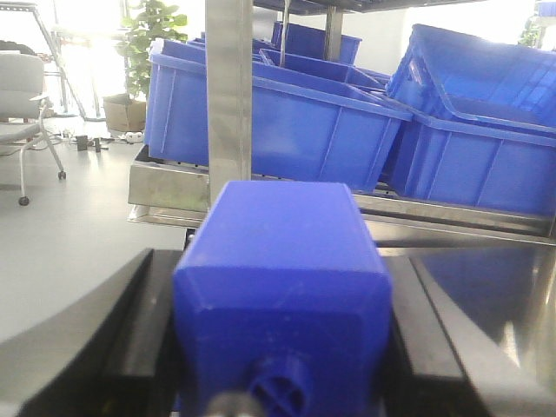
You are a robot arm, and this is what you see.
floor position in the image - (69, 234)
distance from the point at (248, 228) to the point at (439, 105) - 74.7 centimeters
lens-to-point at (96, 241) distance - 209.5 centimeters
